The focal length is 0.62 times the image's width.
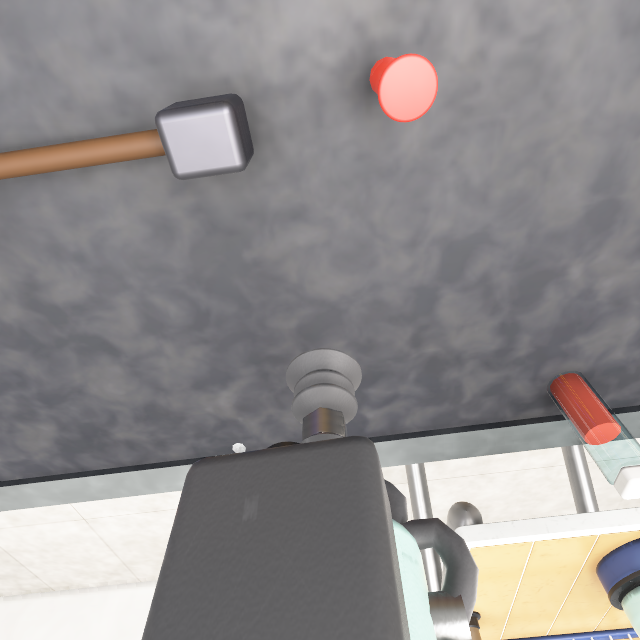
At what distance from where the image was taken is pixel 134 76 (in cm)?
31.5

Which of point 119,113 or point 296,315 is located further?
point 296,315

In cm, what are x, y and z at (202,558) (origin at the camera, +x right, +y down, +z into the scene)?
(-1.6, 3.2, 5.4)

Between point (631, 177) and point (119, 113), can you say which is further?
point (631, 177)

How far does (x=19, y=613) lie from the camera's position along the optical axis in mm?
2667

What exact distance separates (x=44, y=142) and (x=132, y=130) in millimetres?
75

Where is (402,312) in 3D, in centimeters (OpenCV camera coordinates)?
(9.2, -0.8, 45.4)

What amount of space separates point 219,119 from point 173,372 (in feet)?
1.012

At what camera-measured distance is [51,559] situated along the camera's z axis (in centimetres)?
250.1

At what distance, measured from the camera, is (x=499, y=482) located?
219.8cm

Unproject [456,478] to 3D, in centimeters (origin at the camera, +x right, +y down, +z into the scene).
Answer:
(72.1, 83.8, 216.1)

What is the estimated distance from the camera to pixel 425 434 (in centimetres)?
56.9

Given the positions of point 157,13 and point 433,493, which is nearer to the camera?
point 157,13

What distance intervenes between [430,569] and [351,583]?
3.892ft

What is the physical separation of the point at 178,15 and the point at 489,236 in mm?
321

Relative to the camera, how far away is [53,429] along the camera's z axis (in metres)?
0.544

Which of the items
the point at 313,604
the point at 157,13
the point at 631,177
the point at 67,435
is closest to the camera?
the point at 313,604

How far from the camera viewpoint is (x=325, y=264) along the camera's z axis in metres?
0.416

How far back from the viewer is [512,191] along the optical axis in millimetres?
379

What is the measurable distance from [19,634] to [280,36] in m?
3.653

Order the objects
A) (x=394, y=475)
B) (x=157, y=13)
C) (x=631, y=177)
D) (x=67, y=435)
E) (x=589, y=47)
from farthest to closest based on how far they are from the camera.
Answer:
(x=394, y=475) > (x=67, y=435) > (x=631, y=177) > (x=589, y=47) > (x=157, y=13)

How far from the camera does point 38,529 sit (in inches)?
90.45

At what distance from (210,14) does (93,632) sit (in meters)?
3.360
